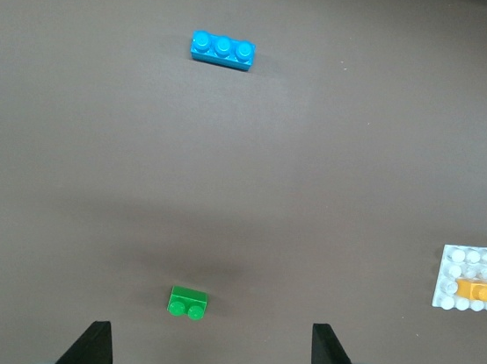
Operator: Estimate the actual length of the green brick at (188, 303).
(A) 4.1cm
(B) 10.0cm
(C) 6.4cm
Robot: C
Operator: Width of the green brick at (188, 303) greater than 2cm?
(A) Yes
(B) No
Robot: A
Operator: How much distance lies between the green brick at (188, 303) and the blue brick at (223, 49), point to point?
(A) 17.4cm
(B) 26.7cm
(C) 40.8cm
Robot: C
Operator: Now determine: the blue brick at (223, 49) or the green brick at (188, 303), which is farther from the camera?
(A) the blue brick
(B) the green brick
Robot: B
